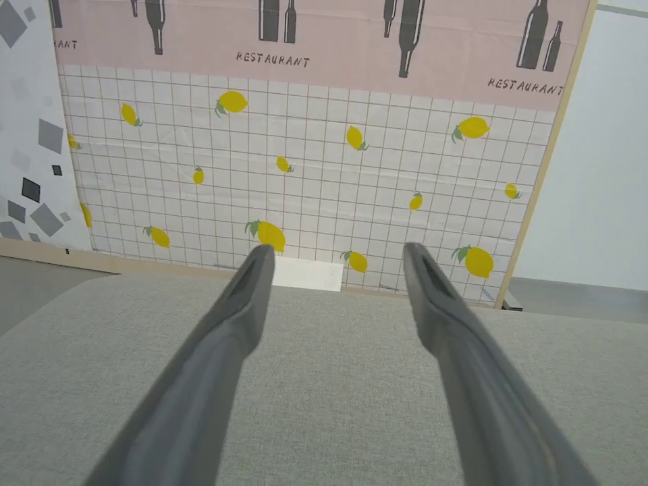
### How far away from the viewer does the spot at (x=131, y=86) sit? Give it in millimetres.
797 millimetres

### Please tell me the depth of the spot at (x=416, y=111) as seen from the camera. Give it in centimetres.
76.5 centimetres

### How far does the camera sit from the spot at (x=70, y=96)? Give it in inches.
32.4 inches

